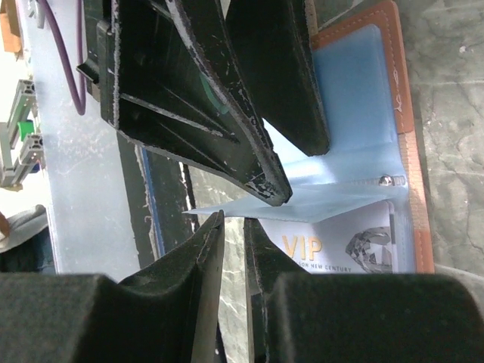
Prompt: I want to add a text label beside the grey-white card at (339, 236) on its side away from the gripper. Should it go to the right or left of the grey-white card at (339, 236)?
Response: Right

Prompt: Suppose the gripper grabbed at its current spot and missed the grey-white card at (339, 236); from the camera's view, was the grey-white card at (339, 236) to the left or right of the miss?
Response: Right

